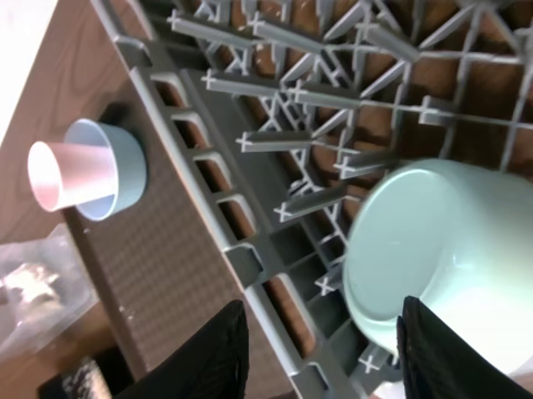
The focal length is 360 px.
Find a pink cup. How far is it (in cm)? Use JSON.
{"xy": [71, 167], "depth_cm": 38.8}
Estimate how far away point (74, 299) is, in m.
0.577
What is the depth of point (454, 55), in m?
0.236
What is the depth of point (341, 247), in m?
0.314
